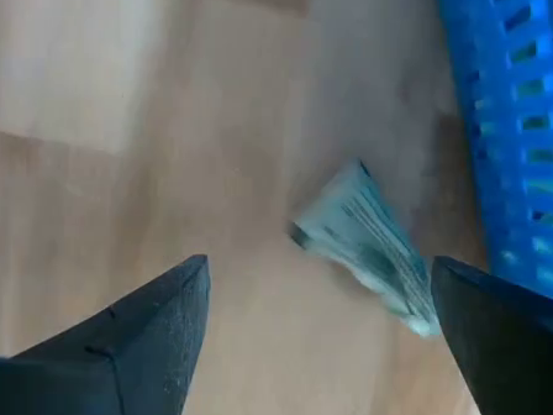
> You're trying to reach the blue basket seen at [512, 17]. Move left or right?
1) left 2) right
2) right
